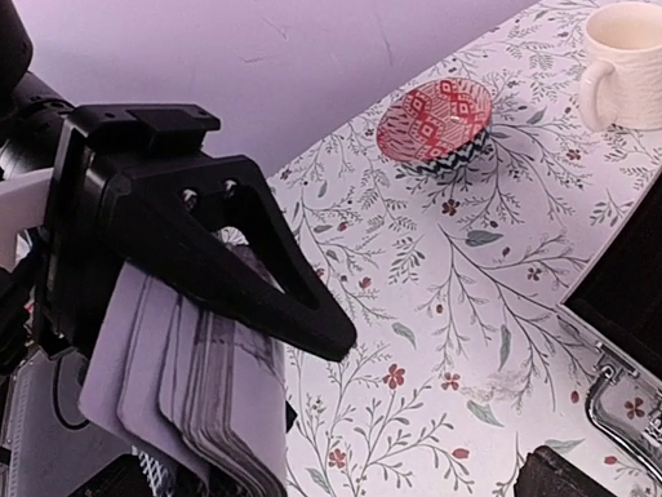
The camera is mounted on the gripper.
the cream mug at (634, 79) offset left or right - Right: 0.25 meters.
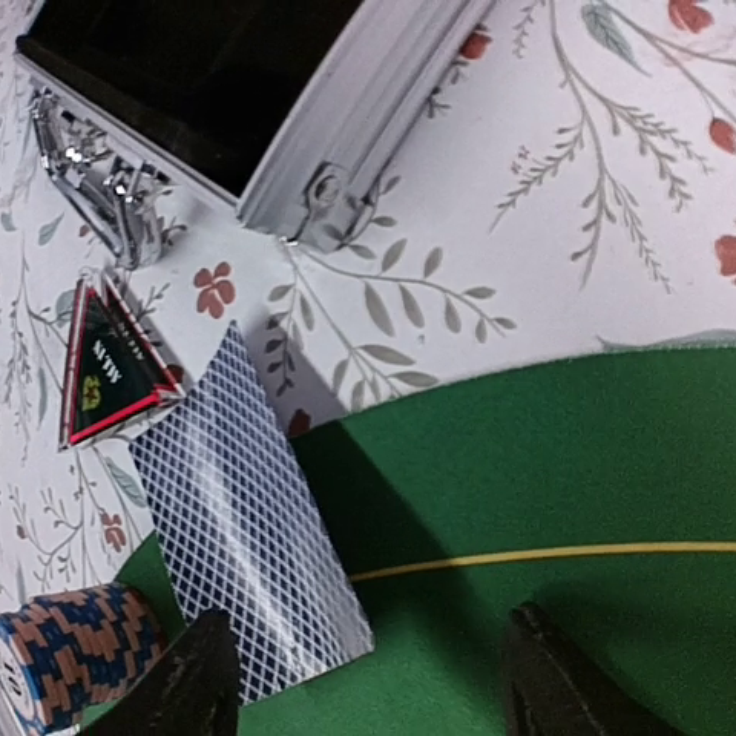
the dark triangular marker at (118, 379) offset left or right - Left: 0.08 meters.
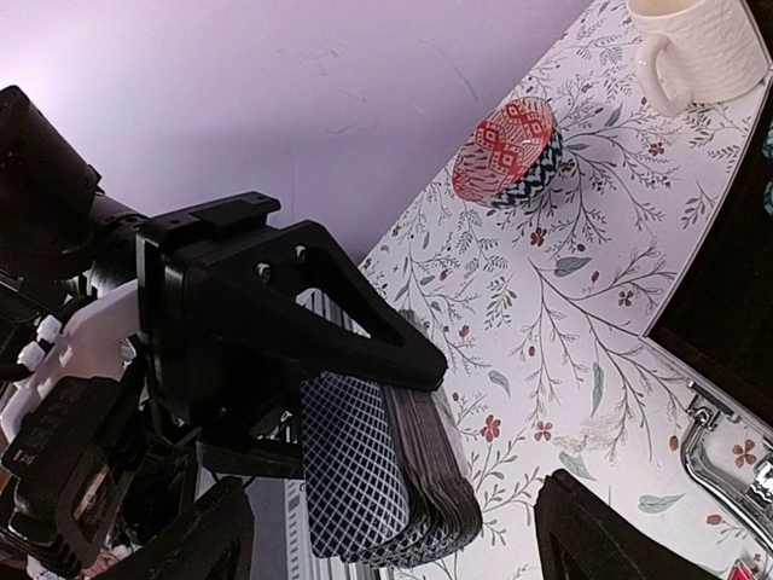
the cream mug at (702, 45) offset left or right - Right: 0.21 meters.
